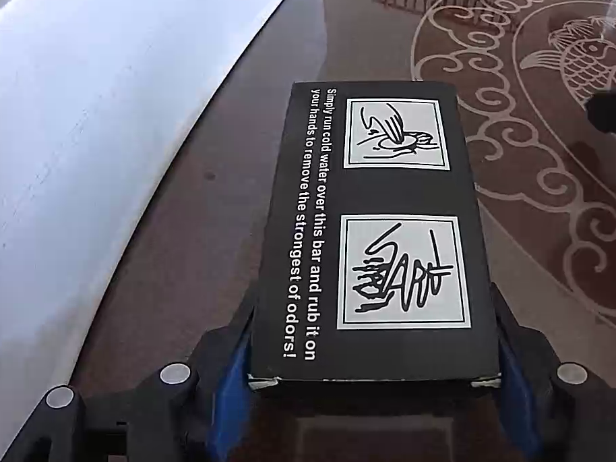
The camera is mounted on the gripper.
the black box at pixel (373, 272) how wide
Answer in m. 0.056m
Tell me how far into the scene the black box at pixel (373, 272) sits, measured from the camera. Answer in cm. 9.8cm
